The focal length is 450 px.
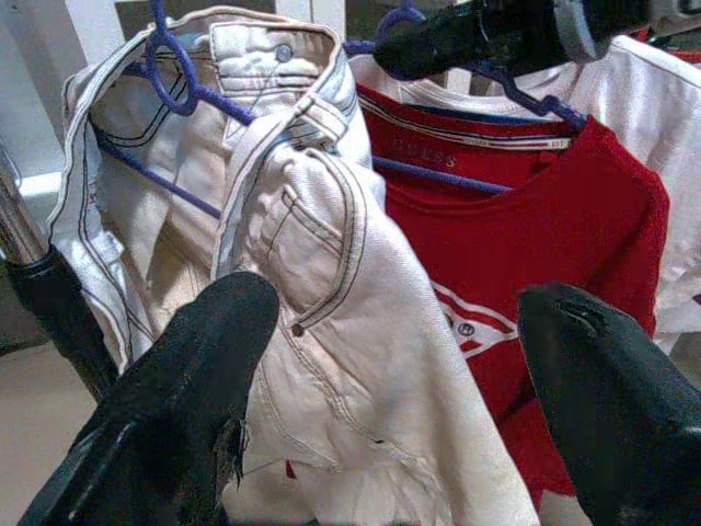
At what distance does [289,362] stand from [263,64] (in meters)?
0.182

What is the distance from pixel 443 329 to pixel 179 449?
17.8 centimetres

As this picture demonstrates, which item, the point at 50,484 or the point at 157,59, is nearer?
the point at 50,484

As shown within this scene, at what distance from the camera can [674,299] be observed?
416mm

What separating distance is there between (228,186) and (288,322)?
95 millimetres

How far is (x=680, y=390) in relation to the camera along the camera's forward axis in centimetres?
6.3

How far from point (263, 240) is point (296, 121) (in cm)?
6.5

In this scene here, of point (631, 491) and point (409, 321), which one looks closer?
point (631, 491)

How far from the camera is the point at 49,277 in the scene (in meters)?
0.253

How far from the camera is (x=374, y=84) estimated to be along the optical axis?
385 mm

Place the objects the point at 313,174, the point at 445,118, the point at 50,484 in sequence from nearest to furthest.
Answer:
the point at 50,484 → the point at 313,174 → the point at 445,118

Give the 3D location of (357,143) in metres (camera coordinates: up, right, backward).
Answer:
(0.060, 0.002, -0.221)

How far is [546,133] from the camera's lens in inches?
11.46

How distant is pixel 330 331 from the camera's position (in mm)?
260

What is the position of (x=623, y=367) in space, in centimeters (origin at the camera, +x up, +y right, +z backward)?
(-1.6, 4.1, -6.7)

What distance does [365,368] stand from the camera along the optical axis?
261mm

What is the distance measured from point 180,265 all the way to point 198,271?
0.88 inches

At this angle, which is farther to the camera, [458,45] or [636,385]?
[458,45]

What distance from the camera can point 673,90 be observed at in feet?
1.103

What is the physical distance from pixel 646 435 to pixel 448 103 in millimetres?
318

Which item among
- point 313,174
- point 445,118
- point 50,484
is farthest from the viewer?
point 445,118

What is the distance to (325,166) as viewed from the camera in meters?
0.208

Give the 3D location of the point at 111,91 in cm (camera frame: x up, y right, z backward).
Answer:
(10.7, -15.0, -27.5)
